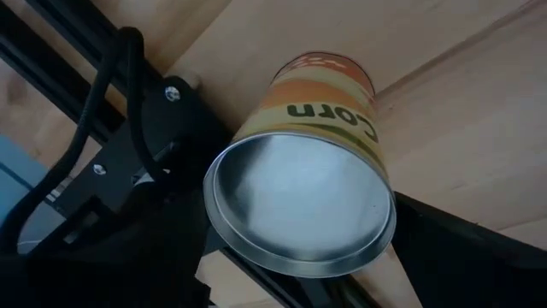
Along the camera's viewing axis, the spot at [184, 283] is 83 millimeters out.
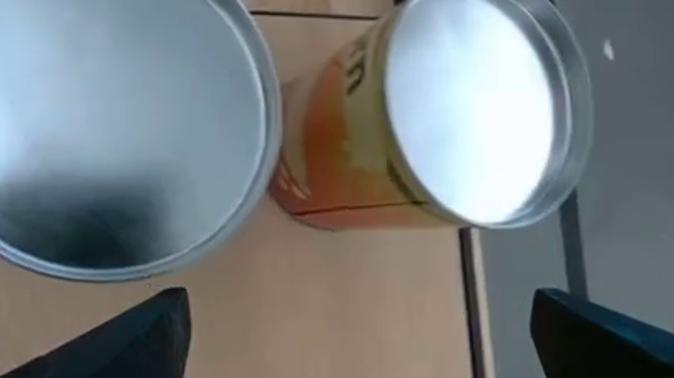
Along the camera's viewing axis, the spot at [352, 14] is 294 millimeters out.
